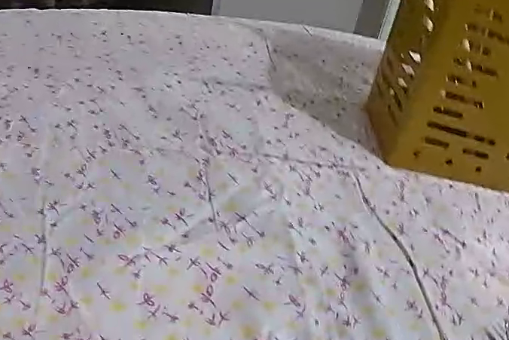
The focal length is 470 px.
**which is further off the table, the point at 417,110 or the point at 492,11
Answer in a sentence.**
The point at 492,11 is higher.

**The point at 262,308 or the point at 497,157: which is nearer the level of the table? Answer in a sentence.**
The point at 262,308 is lower.

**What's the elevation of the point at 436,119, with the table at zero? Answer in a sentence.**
It's 3.4 centimeters up.

